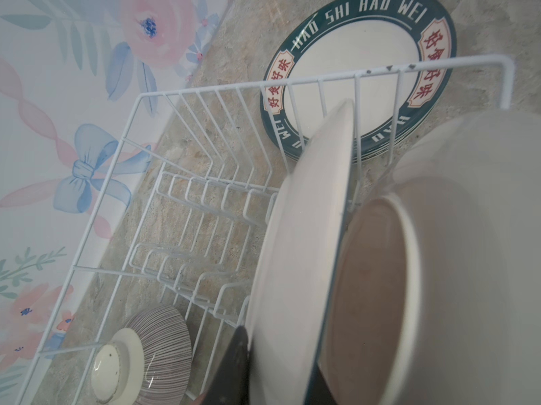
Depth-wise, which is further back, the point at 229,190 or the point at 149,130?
point at 149,130
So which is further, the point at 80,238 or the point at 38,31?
point at 80,238
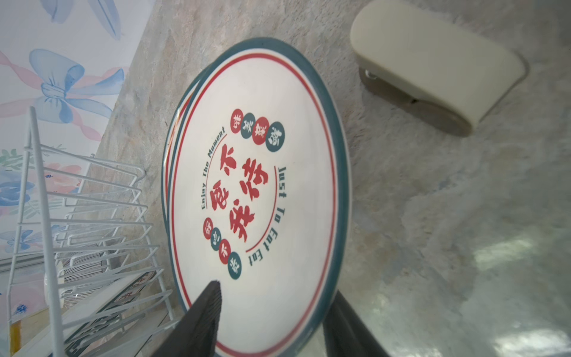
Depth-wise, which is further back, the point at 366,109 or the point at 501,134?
point at 366,109
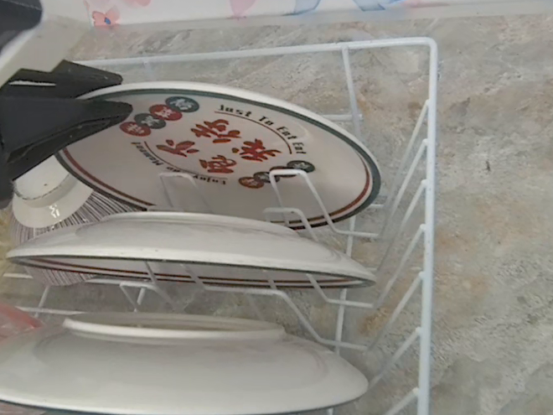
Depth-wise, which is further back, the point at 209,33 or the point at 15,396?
point at 209,33
